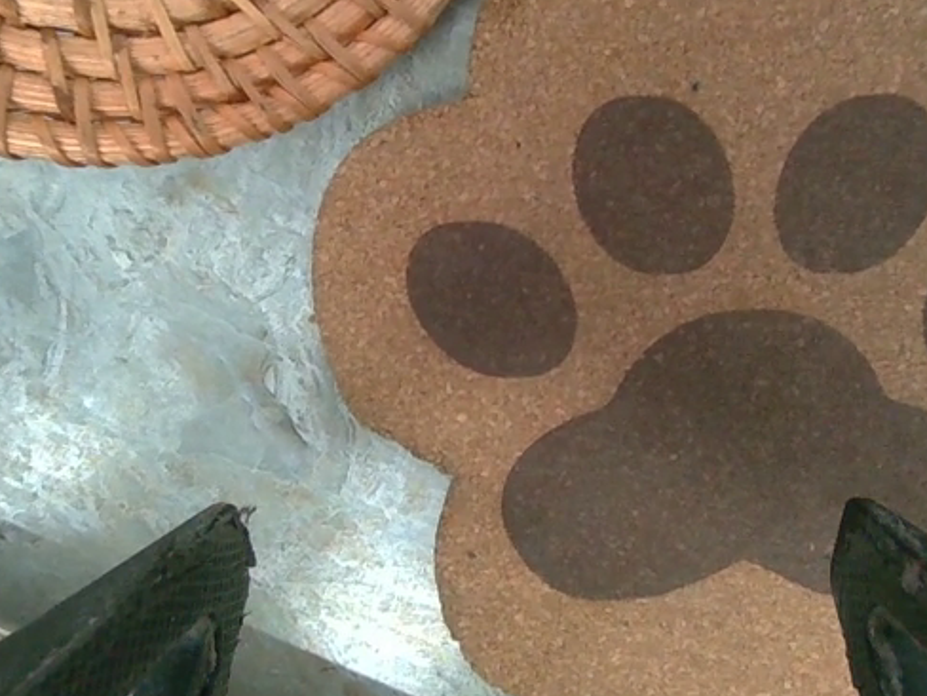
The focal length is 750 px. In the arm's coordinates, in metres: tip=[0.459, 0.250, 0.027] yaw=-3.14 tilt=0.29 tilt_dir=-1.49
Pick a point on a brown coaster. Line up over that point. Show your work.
Brown coaster: at (753, 248)
Where the gripper would land: (543, 498)
Gap right in the picture: about 0.028 m
Gap up in the picture: about 0.036 m
Picture right, in the arm's axes = (cos(yaw), sin(yaw)) = (cos(-3.14), sin(-3.14)) = (-1.000, -0.002)
Picture up, in the arm's axes = (-sin(yaw), cos(yaw)) = (0.002, -1.000)
Move = gap right * picture right + gap up * picture up = 0.028 * (-1.000, -0.002) + 0.036 * (0.002, -1.000) = (-0.028, -0.036) m
New position = tip + move = (0.459, 0.250) + (-0.028, -0.036) = (0.431, 0.214) m
Length of the move = sqrt((-0.028)^2 + (-0.036)^2) = 0.046 m
Lined up before the move (within 0.02 m)? 0.046 >= 0.02, so no
